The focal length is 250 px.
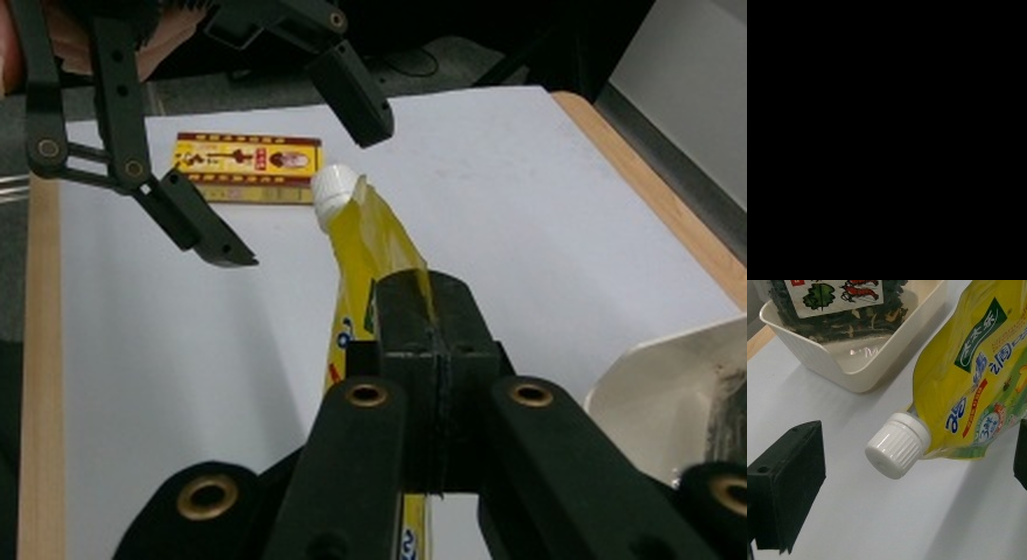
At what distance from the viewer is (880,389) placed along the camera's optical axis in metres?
0.327

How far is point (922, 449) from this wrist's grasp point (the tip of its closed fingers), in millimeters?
9

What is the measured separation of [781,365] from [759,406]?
0.072 m

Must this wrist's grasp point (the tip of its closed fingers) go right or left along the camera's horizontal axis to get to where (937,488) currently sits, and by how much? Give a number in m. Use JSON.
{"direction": "right", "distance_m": 0.039}

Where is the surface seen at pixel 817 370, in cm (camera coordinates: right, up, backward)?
(-9.1, 6.5, -33.6)

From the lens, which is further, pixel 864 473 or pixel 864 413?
pixel 864 413

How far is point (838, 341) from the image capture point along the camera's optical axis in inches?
13.27

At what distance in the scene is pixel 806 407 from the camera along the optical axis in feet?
1.098

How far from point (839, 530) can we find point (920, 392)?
19.8 centimetres

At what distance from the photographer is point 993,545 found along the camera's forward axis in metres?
0.221

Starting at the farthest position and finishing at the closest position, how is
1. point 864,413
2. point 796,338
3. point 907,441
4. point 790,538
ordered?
point 864,413, point 796,338, point 907,441, point 790,538

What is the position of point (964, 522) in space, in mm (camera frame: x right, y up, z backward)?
(73, -95, -234)

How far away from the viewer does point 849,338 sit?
0.337 m

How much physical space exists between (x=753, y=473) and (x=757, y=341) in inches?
18.17

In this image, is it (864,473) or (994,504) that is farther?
(864,473)

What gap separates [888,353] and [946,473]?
15.8 cm

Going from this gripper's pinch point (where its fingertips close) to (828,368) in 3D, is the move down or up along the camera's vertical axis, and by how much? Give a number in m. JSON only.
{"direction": "up", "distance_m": 0.069}

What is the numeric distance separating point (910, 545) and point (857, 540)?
5.2 centimetres

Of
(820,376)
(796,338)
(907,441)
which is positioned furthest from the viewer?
(820,376)

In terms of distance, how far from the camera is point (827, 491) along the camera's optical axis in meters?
0.273

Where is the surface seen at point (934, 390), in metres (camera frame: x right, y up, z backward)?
(0.021, 0.013, -0.110)

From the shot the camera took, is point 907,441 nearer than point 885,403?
Yes

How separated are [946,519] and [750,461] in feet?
0.778

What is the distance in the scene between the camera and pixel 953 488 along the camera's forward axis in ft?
0.823

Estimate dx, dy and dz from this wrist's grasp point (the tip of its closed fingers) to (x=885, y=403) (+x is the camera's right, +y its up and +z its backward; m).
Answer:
(-0.014, 0.029, -0.202)

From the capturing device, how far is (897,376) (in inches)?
13.10

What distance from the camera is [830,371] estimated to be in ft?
1.002
